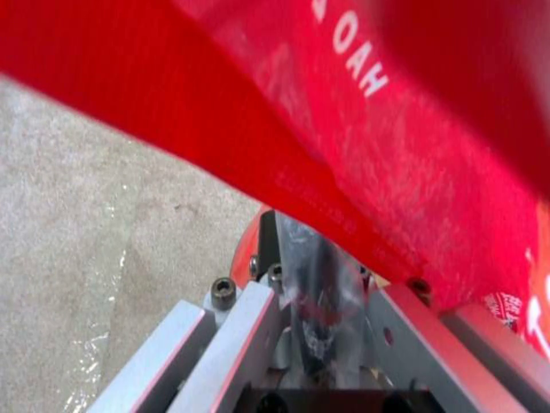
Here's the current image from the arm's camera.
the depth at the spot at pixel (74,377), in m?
The camera is 0.340 metres from the spot at pixel (74,377).
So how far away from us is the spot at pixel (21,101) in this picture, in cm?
Looks like 49.4 centimetres.
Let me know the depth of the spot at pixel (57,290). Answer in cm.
Close to 37.7 centimetres.
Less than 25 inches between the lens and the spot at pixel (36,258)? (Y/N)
Y
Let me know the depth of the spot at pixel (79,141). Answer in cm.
That's 48.8 centimetres.
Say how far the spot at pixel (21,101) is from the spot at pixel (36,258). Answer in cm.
Straight line: 25.1 centimetres.
